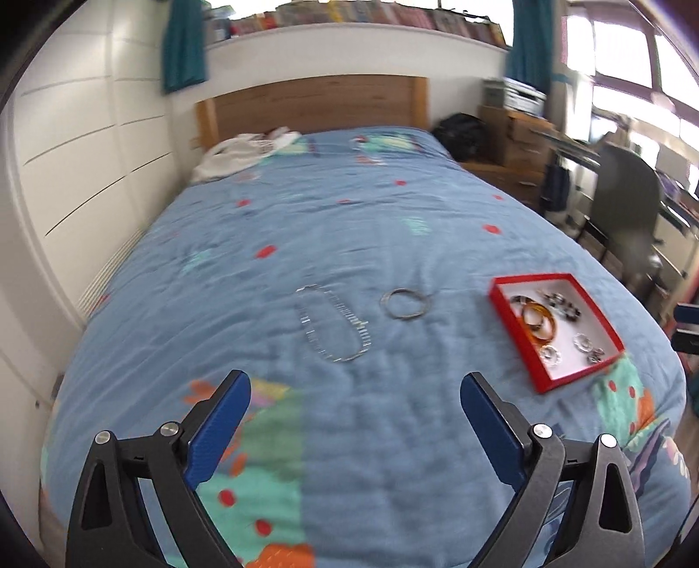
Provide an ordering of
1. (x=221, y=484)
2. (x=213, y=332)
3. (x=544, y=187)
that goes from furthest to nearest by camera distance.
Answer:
(x=544, y=187) → (x=213, y=332) → (x=221, y=484)

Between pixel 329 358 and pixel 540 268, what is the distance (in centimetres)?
47.0

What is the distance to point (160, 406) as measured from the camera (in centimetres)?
28.7

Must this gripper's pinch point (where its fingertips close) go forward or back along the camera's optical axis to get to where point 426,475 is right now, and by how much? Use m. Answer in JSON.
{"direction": "forward", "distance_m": 0.101}

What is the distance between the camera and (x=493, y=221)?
647 mm

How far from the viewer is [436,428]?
271 mm

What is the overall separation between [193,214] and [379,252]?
27.15 inches

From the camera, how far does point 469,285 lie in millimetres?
439

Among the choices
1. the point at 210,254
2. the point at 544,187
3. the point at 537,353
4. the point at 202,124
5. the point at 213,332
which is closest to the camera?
the point at 537,353

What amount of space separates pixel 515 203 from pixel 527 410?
771 mm

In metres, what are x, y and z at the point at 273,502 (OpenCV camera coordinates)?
(-0.086, 0.215, 0.213)

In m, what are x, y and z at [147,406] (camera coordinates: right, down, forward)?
(-0.305, 0.159, 0.284)

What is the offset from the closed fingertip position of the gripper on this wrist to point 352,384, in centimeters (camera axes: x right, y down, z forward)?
(-0.3, 7.2, 19.0)

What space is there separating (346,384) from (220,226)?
1.962 ft

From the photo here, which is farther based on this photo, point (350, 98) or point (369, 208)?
point (350, 98)

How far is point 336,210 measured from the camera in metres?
0.690

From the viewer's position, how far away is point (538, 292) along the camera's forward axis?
0.421 meters

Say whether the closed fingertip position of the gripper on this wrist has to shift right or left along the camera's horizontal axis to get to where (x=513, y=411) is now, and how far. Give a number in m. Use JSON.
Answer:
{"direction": "right", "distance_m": 0.053}

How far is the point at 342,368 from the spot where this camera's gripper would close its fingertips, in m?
0.215

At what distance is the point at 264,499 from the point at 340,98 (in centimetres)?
188.4

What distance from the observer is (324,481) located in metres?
0.233

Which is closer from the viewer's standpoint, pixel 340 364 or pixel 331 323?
pixel 340 364

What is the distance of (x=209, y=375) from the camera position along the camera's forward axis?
32.5 cm

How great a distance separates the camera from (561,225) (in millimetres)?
1580

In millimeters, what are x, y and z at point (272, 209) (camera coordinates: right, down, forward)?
(-238, -254, 721)

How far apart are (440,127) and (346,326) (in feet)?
5.787

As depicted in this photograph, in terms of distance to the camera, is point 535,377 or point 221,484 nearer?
point 221,484
